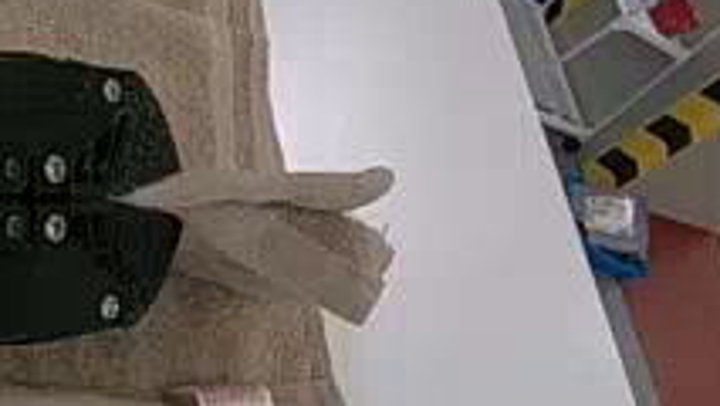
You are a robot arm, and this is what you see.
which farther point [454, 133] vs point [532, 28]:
point [532, 28]
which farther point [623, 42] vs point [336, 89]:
point [623, 42]
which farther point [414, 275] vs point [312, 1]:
point [312, 1]
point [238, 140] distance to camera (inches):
12.5
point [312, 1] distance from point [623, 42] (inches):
77.1
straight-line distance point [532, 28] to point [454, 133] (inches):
80.6
